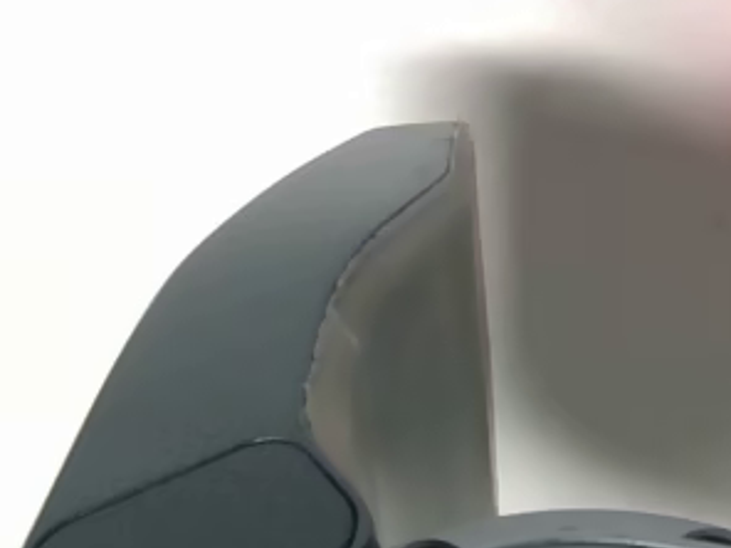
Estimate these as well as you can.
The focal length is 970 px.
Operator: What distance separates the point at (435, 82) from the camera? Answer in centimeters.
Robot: 17.9 cm
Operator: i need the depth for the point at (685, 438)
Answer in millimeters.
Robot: 209 mm
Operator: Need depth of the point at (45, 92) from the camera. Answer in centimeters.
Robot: 19.9 cm
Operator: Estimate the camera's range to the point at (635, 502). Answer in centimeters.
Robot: 22.2 cm
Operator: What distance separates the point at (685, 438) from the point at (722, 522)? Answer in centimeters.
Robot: 2.7 cm
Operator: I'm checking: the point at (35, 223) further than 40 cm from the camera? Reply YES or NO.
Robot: NO
